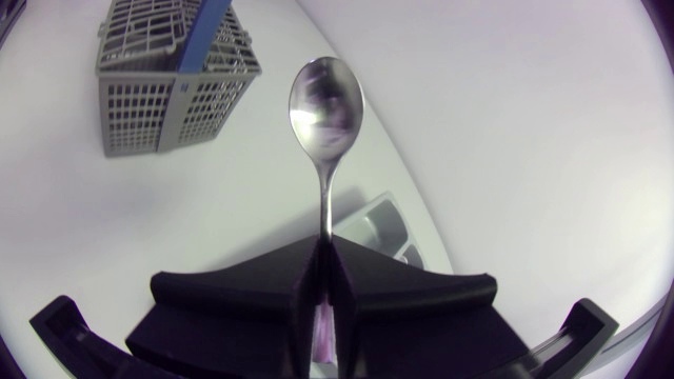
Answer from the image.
- Of the point at (471, 252) and the point at (140, 173), which sits deeper in the scene?
Options: the point at (471, 252) | the point at (140, 173)
- the point at (471, 252)
- What is the distance between the camera and the point at (214, 234)?
Options: 0.153 m | 0.331 m | 0.104 m | 0.225 m
- 0.225 m
- From the viewpoint of this shot, is the point at (418, 37) under 0.3 m away?
Options: No | Yes
- No
